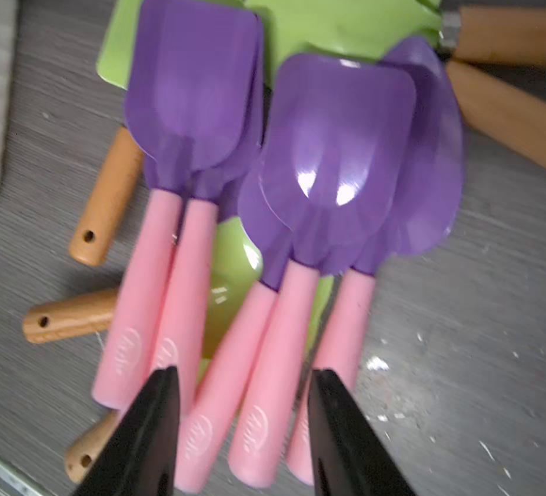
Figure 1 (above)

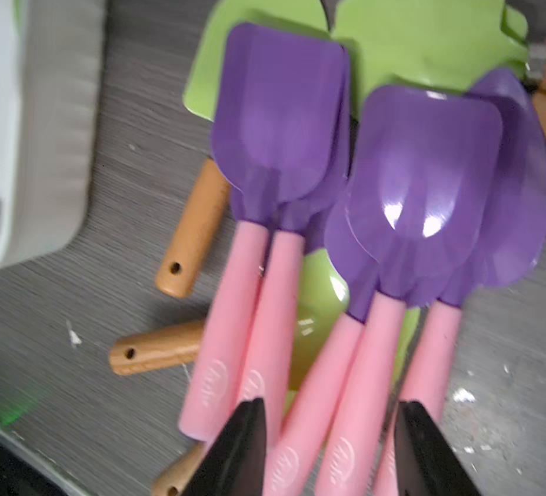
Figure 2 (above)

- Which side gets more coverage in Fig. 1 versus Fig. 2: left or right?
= right
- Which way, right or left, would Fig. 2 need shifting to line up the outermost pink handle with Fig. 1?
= left
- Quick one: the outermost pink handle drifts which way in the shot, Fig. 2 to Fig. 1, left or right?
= left
